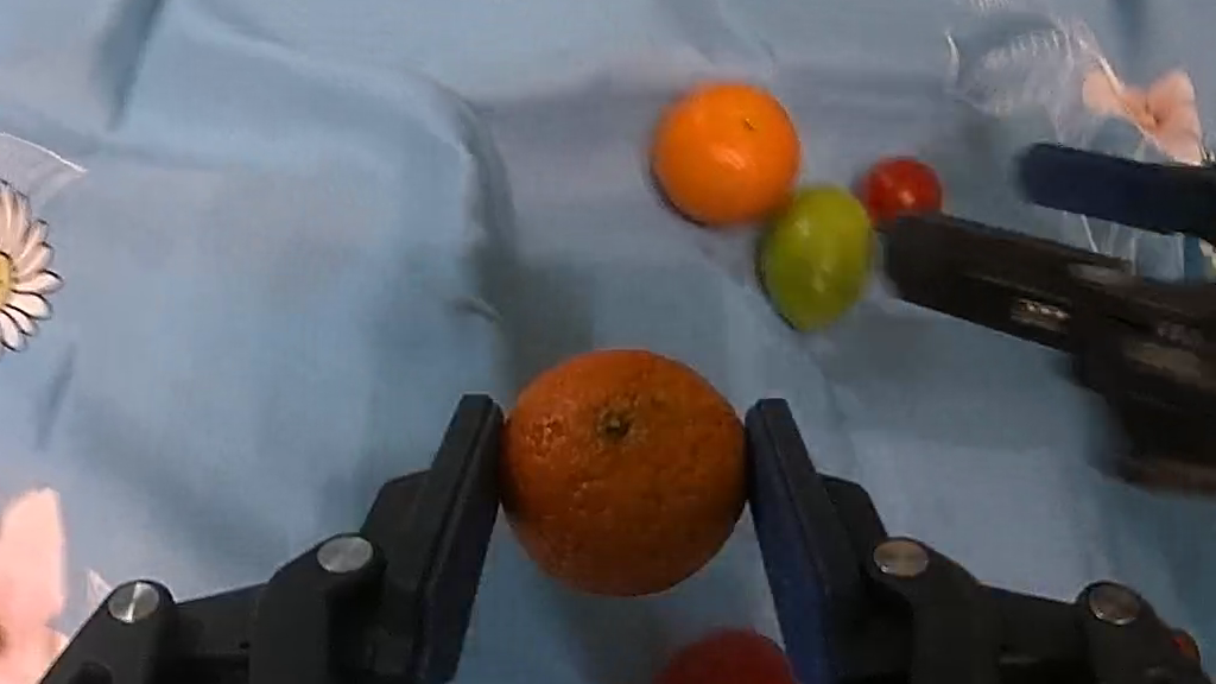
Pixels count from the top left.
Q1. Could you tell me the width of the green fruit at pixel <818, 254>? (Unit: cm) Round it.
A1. 4cm

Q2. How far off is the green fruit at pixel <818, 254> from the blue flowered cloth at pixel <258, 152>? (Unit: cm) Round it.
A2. 17cm

